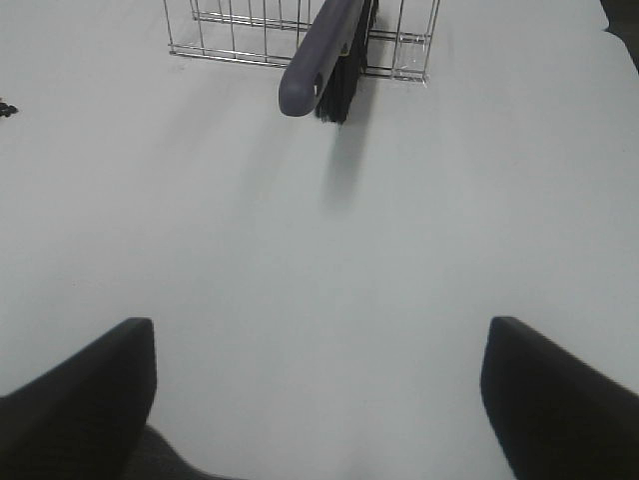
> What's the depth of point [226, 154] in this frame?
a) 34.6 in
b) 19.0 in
b) 19.0 in
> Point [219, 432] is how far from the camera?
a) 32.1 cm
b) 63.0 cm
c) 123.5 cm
a) 32.1 cm
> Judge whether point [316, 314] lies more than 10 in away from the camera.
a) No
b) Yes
b) Yes
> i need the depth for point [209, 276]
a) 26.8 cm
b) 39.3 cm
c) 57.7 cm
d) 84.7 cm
b) 39.3 cm
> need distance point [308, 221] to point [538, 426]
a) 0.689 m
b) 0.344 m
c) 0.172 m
b) 0.344 m
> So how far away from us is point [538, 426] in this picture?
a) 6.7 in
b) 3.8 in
b) 3.8 in
